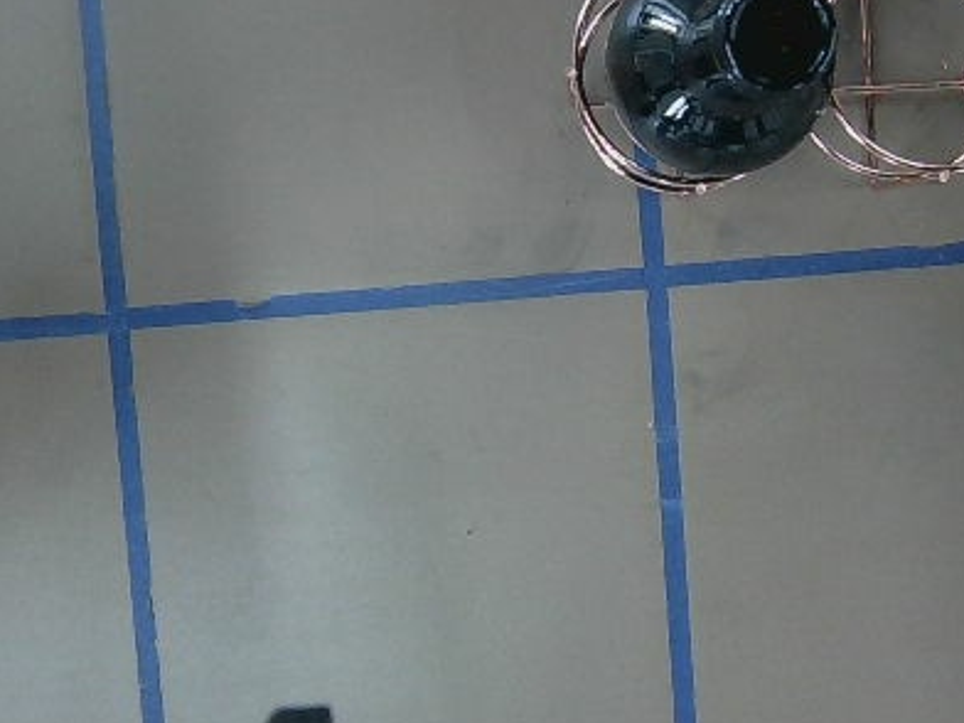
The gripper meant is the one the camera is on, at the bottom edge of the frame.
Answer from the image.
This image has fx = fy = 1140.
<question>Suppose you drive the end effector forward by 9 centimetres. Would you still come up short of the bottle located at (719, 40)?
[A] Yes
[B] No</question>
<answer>[A] Yes</answer>
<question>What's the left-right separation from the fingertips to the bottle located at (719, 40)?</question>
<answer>1.8 centimetres to the right</answer>
